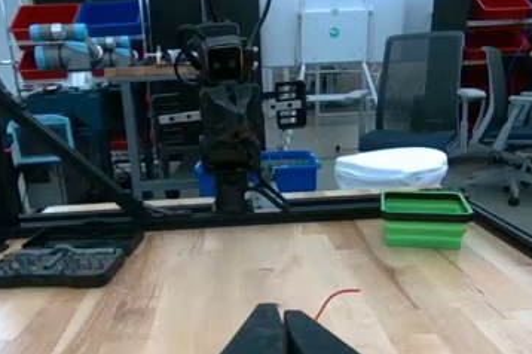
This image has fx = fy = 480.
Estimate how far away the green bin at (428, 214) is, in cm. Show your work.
Actual size ≈ 10.6 cm
Edges: (384, 219), (471, 219)
Size in the image = 471 - 384 = 87 px
Distance = focal length · actual size / size in the image = 480 · 10.6 / 87 = 58.5 cm
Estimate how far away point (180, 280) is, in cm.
57.7
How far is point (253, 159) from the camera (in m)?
0.732
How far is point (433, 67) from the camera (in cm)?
280.4
